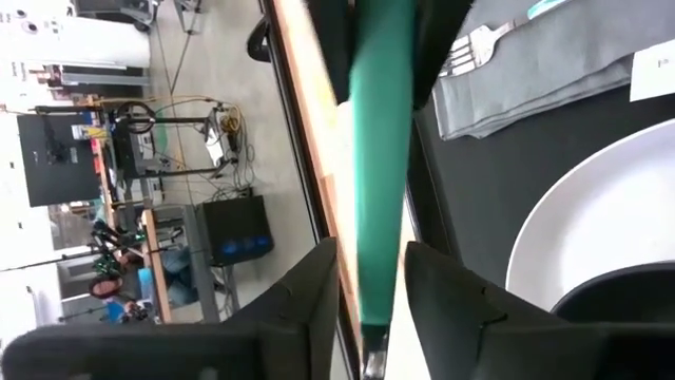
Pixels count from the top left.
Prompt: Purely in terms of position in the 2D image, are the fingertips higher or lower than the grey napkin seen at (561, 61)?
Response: In the 2D image, the fingertips appear lower than the grey napkin seen at (561, 61).

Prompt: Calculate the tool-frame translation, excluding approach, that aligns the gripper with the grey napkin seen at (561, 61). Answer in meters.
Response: Go 0.136 meters right and 0.061 meters up.

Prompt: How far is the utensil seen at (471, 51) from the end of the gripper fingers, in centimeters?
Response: roughly 23.7 centimeters

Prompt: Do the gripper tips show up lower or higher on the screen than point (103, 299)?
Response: In the camera image, the gripper tips appear higher than point (103, 299).

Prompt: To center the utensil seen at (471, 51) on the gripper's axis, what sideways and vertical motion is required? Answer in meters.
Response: Shift 0.097 meters right and 0.070 meters up.

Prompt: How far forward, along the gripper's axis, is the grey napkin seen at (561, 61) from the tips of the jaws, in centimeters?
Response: Still 14.5 centimeters.

